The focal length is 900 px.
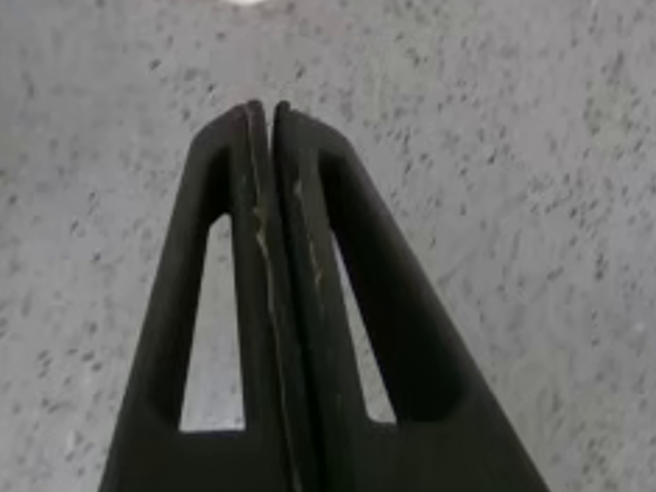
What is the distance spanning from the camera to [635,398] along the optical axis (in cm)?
40.1

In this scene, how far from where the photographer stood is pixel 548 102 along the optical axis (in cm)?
39.1

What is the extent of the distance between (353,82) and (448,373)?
28.9 cm

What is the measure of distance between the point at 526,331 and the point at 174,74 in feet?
0.577

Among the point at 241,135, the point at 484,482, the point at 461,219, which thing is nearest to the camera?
the point at 484,482

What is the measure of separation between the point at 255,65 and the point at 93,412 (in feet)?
0.476

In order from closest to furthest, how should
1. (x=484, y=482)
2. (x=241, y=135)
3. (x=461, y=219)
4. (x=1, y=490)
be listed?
(x=484, y=482), (x=241, y=135), (x=1, y=490), (x=461, y=219)

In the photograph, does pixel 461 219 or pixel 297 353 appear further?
pixel 461 219

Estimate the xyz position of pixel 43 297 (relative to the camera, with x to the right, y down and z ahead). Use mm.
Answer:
(-104, 19, 321)

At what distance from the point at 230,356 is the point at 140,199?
6.8 cm

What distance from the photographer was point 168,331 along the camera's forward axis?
8.9 cm

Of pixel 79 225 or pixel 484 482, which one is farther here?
pixel 79 225

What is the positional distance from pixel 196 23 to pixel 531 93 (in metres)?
0.144

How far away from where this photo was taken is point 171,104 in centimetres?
33.8

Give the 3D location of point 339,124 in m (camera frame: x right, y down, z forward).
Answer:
(0.003, -0.048, 0.359)

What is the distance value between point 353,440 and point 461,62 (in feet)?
1.046

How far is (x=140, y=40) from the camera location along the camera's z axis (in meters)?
0.334

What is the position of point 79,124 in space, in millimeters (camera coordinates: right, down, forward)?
(-93, -45, 326)

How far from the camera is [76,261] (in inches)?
12.81

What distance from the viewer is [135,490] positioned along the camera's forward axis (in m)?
0.073

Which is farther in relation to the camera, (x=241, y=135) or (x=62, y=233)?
(x=62, y=233)

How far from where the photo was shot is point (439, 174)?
14.71 inches

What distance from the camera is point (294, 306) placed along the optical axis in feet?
0.291
